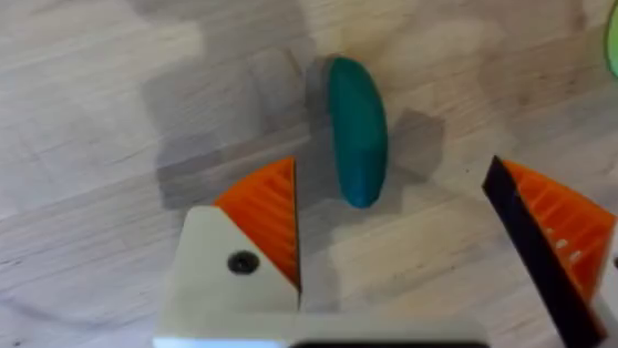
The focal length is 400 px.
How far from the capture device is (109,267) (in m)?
0.228

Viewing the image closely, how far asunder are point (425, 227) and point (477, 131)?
3.02 inches

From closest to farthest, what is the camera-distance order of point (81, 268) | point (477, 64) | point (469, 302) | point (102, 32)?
point (102, 32) → point (81, 268) → point (477, 64) → point (469, 302)

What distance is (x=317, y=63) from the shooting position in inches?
9.45

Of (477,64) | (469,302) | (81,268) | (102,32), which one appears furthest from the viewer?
(469,302)

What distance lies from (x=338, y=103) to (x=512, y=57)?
0.479 ft

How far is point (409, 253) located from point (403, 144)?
0.080 m

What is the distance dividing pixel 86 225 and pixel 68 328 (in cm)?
6.4

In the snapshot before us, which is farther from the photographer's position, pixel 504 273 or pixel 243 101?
pixel 504 273

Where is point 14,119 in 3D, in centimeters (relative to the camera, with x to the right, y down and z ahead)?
(-14.7, -2.7, 19.7)

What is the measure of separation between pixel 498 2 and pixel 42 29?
26.9cm

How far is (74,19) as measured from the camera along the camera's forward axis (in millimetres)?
196

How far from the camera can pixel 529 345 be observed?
35.9 cm

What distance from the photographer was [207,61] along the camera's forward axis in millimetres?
219

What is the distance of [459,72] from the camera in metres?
0.271

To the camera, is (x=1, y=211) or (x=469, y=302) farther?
(x=469, y=302)

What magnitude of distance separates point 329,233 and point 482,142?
0.417 feet

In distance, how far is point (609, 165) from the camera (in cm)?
33.5

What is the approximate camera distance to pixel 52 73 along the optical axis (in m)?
0.198

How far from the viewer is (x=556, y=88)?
30.0 centimetres

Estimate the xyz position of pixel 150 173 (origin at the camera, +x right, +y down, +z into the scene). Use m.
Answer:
(-0.089, 0.000, 0.223)

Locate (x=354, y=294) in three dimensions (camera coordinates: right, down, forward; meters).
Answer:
(0.032, 0.085, 0.286)

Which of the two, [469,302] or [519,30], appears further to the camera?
[469,302]
